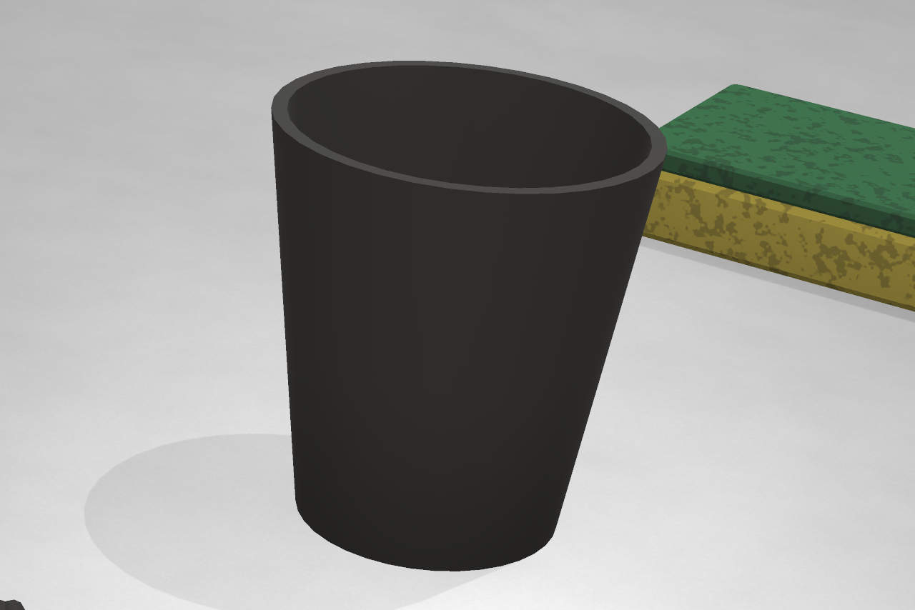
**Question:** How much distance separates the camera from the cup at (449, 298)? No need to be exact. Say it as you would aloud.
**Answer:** Forty-eight centimetres

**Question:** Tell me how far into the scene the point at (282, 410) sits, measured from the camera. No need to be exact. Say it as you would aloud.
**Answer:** Fifty-seven centimetres

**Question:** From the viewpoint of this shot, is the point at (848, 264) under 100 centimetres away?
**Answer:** Yes

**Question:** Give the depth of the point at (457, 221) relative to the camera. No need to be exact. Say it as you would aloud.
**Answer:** Forty-eight centimetres

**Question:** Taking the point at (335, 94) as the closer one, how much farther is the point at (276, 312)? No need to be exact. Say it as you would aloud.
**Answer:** Ten centimetres

